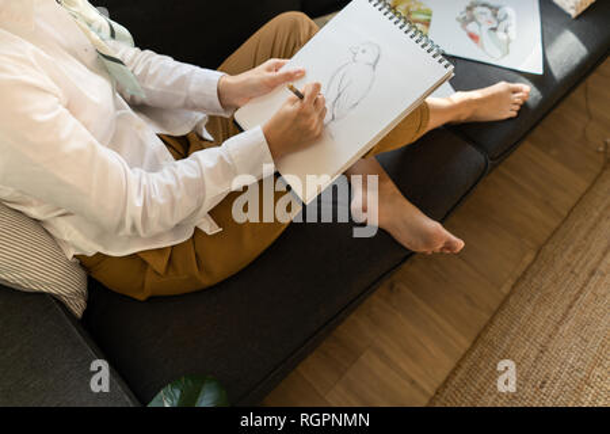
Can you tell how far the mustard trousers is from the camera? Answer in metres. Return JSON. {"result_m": 1.029}
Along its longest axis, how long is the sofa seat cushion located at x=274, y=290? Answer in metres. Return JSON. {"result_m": 0.793}
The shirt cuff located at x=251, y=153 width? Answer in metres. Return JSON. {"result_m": 0.087}
